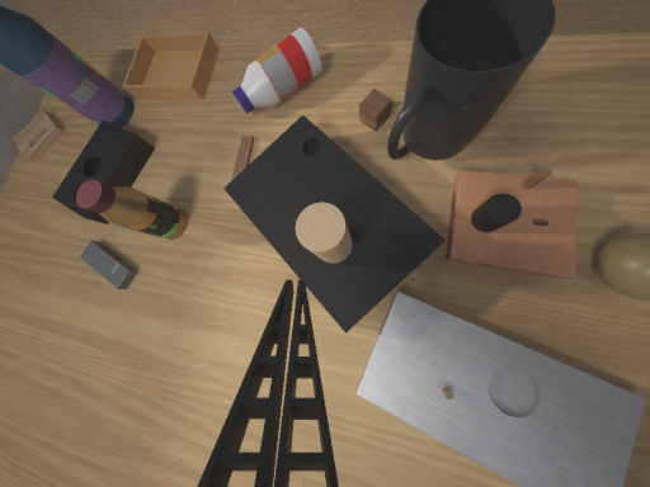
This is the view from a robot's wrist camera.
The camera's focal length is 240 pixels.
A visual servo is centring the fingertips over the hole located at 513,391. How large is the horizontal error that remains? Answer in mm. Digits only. 176
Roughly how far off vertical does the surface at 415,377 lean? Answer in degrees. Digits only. 90
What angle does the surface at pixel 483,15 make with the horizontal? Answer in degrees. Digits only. 90
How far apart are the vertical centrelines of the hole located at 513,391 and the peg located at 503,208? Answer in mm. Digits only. 158
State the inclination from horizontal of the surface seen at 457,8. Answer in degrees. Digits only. 90
